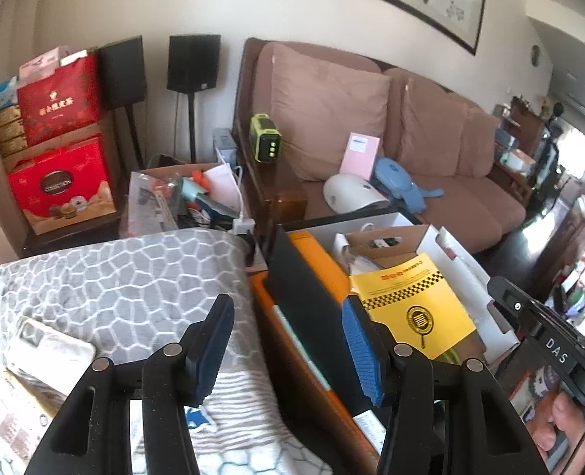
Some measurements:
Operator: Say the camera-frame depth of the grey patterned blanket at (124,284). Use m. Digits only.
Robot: 0.292
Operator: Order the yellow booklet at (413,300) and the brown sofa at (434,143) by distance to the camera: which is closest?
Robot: yellow booklet
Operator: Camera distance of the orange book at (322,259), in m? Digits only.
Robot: 0.308
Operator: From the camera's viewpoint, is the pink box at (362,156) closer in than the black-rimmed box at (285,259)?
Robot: no
